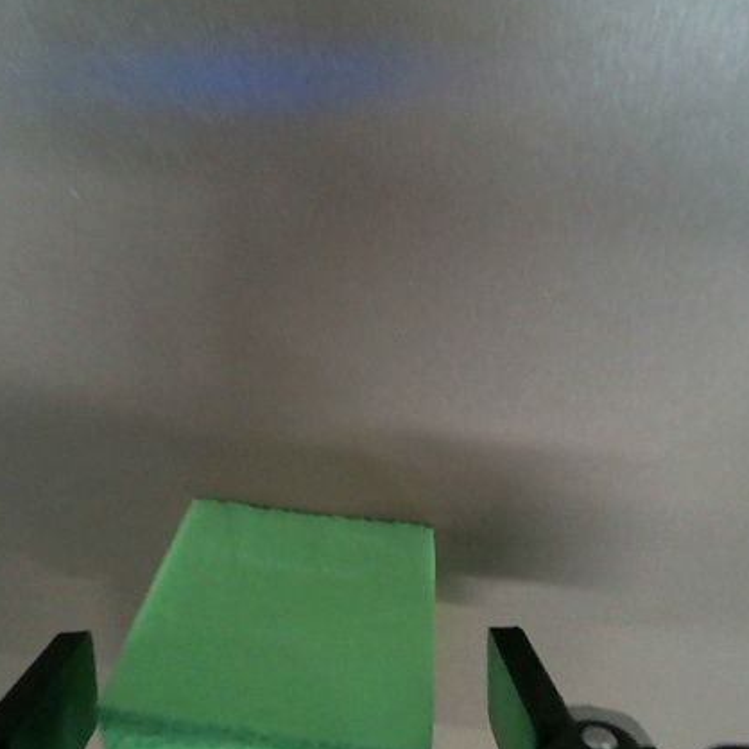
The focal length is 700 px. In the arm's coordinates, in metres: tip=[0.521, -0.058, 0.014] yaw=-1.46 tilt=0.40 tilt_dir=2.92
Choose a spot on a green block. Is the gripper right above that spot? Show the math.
Green block: at (273, 681)
Where the gripper would land: (305, 588)
Gap right in the image ≈ 0.002 m
Gap up in the image ≈ 0.020 m (measured parallel to the ground, though from here the point appears below the landing spot)
Image right, in the arm's axes = (cos(yaw), sin(yaw)) = (cos(-1.46), sin(-1.46)) = (0.111, -0.994)
Image up, in the arm's axes = (-sin(yaw), cos(yaw)) = (0.994, 0.111)
Move = gap right * image right + gap up * image up = 0.002 * (0.111, -0.994) + 0.020 * (0.994, 0.111) = (0.020, 0.000) m
Goal = tip + move = (0.521, -0.058) + (0.020, 0.000) = (0.541, -0.058) m
Distance to move = sqrt(0.020^2 + 0.000^2) = 0.02000 m
Lined up (within 0.02 m)? 0.02000 >= 0.02, so no
